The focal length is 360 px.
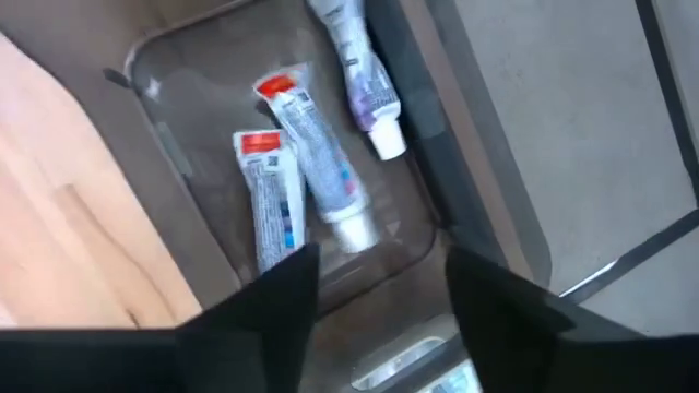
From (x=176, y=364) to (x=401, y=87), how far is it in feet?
0.615

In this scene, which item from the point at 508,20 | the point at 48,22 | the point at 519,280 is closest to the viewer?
the point at 519,280

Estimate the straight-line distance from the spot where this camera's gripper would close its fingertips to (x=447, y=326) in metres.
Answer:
0.079

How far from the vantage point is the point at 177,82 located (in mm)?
185

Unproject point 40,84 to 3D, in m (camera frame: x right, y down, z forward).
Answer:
(-0.149, -0.055, 0.171)

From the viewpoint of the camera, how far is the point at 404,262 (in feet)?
0.727

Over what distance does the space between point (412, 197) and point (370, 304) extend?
2.76 inches

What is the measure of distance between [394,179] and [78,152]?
169 millimetres

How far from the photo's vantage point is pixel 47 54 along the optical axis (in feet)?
0.559

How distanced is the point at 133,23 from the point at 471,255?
0.194 meters

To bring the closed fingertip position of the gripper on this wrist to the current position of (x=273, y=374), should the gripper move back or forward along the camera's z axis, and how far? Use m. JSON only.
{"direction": "back", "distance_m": 0.044}

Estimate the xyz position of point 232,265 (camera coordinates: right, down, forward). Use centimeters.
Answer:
(-6.5, 3.7, 19.8)

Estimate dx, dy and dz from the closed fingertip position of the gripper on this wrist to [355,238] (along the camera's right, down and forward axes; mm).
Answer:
(-7, 5, 99)

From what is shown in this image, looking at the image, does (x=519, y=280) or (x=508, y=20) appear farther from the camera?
(x=508, y=20)

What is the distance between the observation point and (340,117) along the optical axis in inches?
8.12

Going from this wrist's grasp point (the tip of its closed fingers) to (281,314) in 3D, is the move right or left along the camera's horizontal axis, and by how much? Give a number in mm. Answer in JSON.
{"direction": "left", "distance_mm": 24}

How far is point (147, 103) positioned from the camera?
182 millimetres

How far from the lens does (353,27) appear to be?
0.186 m

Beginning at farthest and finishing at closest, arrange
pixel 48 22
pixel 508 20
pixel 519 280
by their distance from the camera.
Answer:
pixel 508 20
pixel 48 22
pixel 519 280

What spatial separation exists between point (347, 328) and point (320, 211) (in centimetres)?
7.4

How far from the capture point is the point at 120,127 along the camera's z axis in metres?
0.180

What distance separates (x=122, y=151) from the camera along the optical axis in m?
0.181

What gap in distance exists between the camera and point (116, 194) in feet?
0.597

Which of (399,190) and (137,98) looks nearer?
(137,98)

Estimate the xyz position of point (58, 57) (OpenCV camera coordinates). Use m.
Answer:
(-0.142, -0.069, 0.172)

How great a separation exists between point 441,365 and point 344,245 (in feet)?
0.289

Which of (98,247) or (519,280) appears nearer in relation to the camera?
(519,280)
